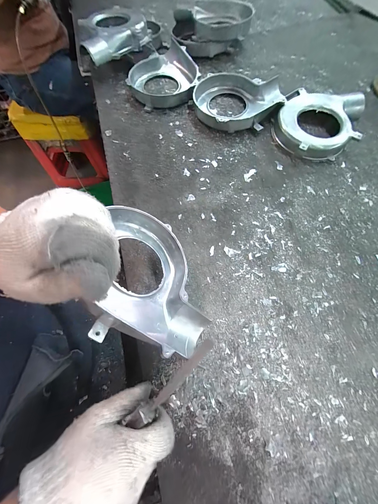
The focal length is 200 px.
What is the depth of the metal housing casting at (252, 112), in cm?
42.9
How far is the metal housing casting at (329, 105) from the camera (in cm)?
40.2
